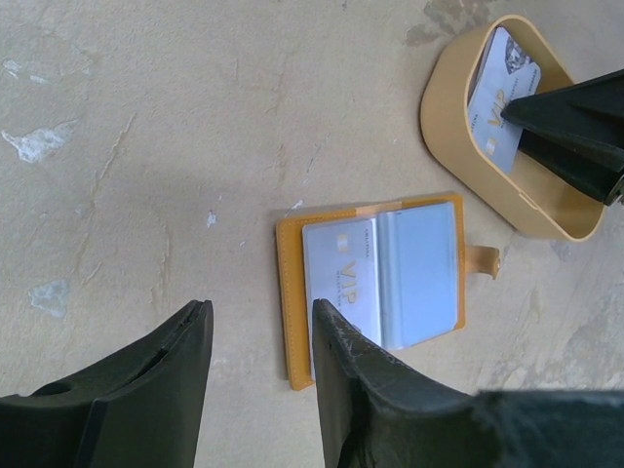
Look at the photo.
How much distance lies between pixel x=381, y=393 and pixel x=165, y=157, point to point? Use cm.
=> 17.5 centimeters
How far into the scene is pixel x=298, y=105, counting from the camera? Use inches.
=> 9.7 inches
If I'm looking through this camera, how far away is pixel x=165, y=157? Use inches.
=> 8.2 inches
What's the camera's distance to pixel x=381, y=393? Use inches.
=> 2.7 inches
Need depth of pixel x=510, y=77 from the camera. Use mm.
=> 297 millimeters
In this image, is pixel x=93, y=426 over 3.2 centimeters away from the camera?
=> Yes
